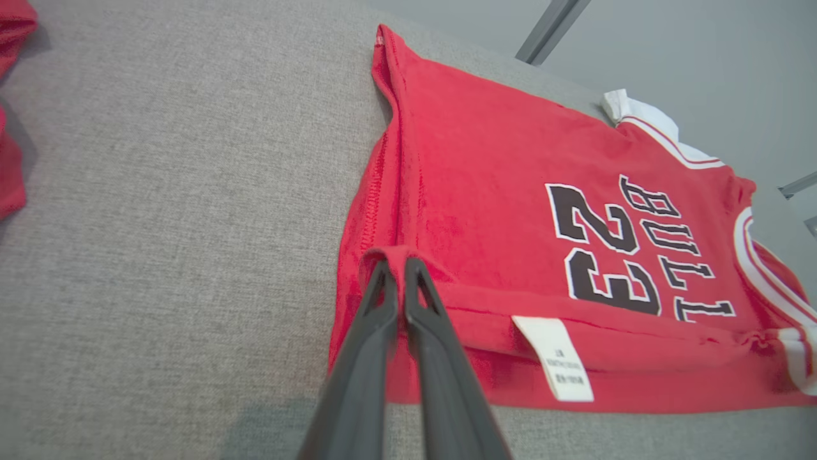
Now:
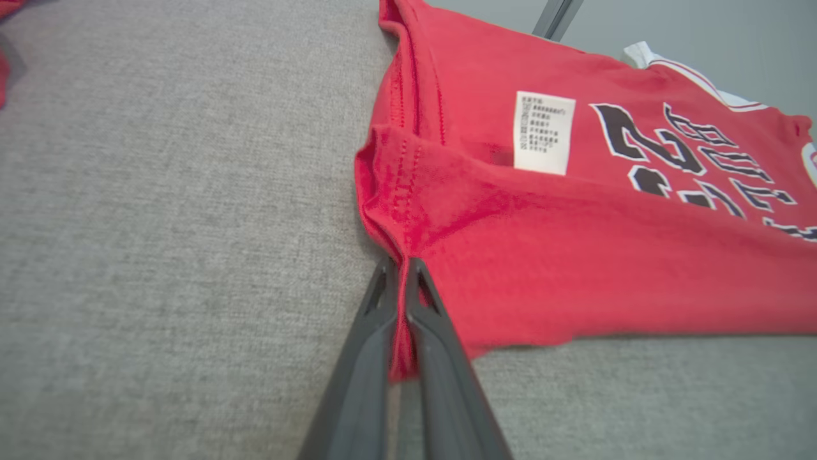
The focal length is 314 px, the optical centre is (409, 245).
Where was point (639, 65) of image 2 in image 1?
[615, 115]
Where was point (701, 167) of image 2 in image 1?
[635, 245]
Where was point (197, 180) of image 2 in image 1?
[206, 286]
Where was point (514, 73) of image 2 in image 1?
[488, 141]
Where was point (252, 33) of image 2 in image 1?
[247, 101]
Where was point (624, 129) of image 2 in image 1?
[574, 208]
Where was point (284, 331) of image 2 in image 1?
[277, 420]
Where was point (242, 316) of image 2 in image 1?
[247, 410]
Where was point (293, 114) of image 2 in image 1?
[285, 209]
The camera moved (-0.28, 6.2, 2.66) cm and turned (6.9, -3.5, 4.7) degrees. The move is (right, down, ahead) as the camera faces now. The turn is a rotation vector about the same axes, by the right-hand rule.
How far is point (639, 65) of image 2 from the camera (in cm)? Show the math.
Match in image 1: (615, 115)
Lens distortion: too large to triangulate
Depth by eye ≈ 30.2 cm
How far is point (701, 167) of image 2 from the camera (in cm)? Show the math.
Match in image 1: (635, 245)
Lens distortion: too large to triangulate
Depth by eye ≈ 19.3 cm
